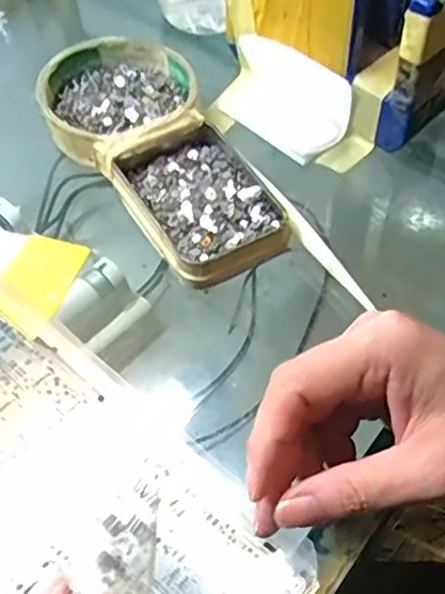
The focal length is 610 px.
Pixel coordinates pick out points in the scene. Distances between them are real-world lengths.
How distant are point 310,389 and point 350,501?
0.042 m

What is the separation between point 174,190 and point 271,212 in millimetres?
52

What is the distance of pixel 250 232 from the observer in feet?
1.069

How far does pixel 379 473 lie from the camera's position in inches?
7.98

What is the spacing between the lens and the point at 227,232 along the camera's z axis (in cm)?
32.3

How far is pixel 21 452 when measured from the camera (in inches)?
10.28

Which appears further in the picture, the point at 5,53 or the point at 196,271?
the point at 5,53

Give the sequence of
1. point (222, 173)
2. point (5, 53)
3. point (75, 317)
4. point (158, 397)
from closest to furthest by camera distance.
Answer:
point (158, 397) < point (222, 173) < point (75, 317) < point (5, 53)

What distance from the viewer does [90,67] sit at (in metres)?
0.409

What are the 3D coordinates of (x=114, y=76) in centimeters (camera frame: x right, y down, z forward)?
(-5.8, -11.9, 40.9)

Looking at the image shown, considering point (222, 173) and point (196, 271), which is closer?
point (196, 271)

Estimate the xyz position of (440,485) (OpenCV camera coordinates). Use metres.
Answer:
(0.075, 0.065, 0.197)

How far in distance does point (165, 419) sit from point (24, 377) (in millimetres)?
66

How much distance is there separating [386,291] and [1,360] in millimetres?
336

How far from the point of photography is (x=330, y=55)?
0.361 metres

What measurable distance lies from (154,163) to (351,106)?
0.113 m

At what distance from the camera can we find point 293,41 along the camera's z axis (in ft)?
1.235

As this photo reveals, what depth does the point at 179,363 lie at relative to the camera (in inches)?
19.86

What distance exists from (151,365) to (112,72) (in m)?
0.205

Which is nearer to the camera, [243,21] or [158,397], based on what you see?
[158,397]

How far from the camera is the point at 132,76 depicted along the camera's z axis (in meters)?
0.408

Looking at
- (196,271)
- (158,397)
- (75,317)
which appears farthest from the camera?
(75,317)

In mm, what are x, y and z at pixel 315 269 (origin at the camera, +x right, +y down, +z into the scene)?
(83, -20, 550)
